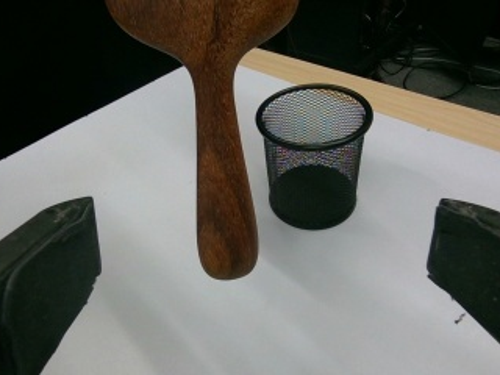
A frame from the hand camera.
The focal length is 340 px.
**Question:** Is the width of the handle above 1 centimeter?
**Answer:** Yes.

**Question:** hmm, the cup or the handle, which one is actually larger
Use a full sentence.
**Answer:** Comparing the real dimensions of the cup and the handle, the bigger is the cup.

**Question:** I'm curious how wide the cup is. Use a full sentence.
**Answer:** The cup is approximately 7.2 centimeters in width.

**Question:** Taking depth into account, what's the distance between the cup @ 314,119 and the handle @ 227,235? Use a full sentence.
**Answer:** Measured in 3D, the distance from the cup @ 314,119 to the handle @ 227,235 is 19.2 centimeters.

